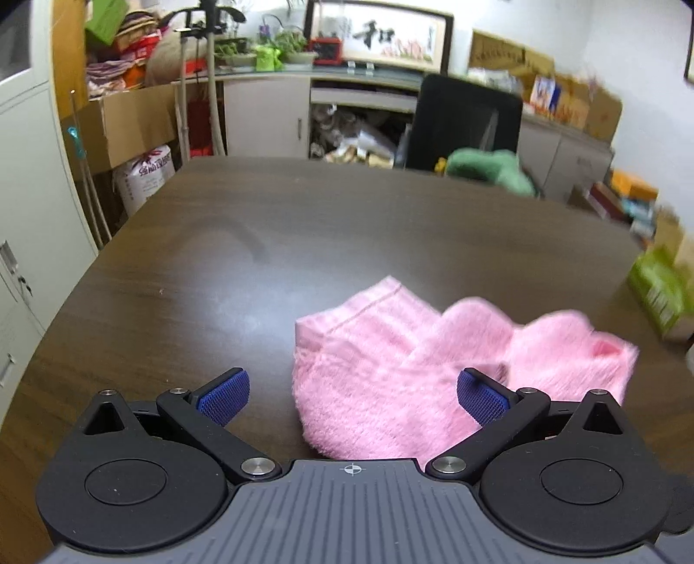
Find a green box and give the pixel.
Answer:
(659, 291)

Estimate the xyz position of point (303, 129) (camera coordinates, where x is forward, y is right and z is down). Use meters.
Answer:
(1.364, -0.239, -0.763)

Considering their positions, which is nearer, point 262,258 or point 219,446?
point 219,446

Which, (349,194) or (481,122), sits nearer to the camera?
(349,194)

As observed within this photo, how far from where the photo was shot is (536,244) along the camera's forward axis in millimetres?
424

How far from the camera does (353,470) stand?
59 mm

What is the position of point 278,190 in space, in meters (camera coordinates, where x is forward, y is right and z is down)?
(0.444, -0.110, -0.149)

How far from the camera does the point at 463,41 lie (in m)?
1.431

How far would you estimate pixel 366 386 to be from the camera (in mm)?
215

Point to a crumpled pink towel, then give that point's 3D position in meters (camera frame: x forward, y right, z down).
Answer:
(390, 373), at (0.225, 0.025, 0.056)

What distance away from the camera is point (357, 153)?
4.714 feet

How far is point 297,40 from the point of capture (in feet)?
4.033

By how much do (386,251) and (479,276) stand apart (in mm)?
111

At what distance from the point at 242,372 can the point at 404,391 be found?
120 millimetres

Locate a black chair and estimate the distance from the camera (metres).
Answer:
(463,122), 1.140 metres

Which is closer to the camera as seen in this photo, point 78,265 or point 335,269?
point 335,269

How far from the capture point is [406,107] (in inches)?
51.54

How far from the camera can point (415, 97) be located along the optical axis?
129.6 centimetres

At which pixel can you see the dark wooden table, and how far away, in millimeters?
(217,269), 315 millimeters

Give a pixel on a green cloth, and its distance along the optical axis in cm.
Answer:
(490, 169), 109.1 cm

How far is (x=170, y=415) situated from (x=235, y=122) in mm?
1602

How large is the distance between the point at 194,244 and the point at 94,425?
31.5 cm
